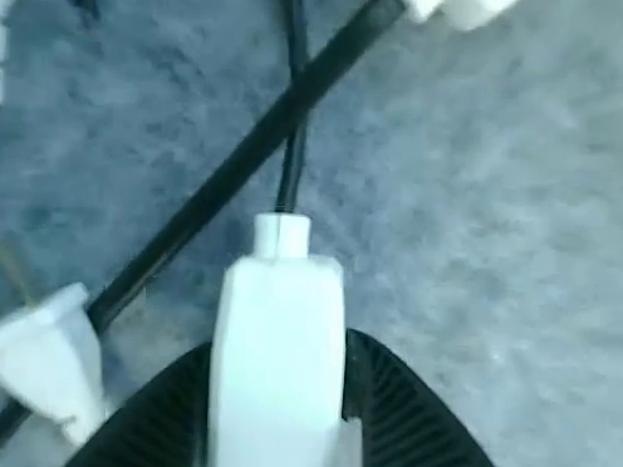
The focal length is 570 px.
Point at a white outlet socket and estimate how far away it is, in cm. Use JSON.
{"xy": [276, 304], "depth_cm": 10.5}
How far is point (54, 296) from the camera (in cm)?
11.8
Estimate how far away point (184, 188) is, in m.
0.12
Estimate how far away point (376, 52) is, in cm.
11.6
